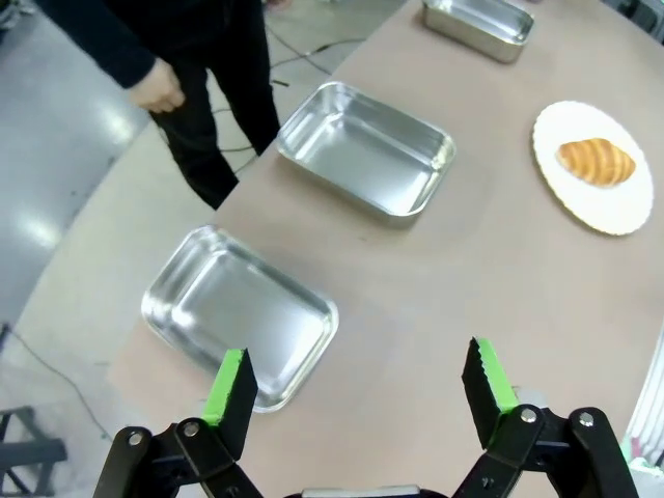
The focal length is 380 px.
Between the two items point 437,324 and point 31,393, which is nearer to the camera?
point 437,324

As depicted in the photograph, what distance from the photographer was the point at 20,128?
1.70m

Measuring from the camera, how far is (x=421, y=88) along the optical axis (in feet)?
1.64

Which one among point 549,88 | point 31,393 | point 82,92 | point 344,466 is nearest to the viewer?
point 344,466

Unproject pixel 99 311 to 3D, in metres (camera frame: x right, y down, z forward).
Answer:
(-0.970, 0.238, 1.349)

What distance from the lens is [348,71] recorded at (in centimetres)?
51.2

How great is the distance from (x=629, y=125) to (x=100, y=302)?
1.78 meters

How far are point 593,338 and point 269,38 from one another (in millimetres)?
1942

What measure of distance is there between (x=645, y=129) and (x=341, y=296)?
0.62m

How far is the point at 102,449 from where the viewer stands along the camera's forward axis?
3.817ft

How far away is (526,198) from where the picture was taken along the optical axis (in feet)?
1.44

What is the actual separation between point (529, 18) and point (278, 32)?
1.59 metres

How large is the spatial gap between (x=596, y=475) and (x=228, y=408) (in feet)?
0.34

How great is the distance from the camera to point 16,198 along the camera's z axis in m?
1.54

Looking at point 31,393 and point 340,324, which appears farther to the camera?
point 31,393

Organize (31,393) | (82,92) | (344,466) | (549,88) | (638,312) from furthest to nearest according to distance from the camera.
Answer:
(82,92) > (31,393) > (549,88) > (638,312) > (344,466)

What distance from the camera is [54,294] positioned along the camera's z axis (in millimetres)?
1377

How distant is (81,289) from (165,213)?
0.52 metres

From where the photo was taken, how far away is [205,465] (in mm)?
80

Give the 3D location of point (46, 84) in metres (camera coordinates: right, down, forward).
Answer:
(-1.909, -1.135, 1.801)

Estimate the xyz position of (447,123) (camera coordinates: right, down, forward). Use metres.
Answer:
(0.158, -0.179, 0.479)

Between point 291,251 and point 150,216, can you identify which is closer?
point 291,251

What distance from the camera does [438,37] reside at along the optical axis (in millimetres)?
536
